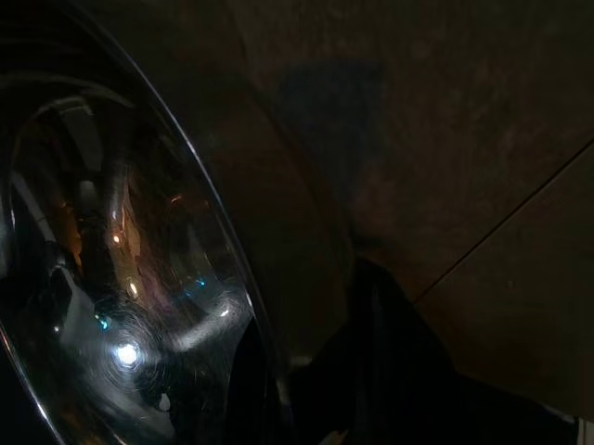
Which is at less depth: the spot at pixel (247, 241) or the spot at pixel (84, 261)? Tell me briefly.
Pretty sure it's the spot at pixel (247, 241).
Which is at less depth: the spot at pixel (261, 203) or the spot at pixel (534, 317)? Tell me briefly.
Pretty sure it's the spot at pixel (261, 203).
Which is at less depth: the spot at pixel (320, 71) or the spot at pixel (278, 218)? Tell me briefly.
Pretty sure it's the spot at pixel (278, 218).
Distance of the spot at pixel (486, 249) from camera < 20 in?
yep
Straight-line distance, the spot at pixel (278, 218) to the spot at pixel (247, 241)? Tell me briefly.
Just about 0.3 in.
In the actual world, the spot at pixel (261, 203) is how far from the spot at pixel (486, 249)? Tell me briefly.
~8.2 in
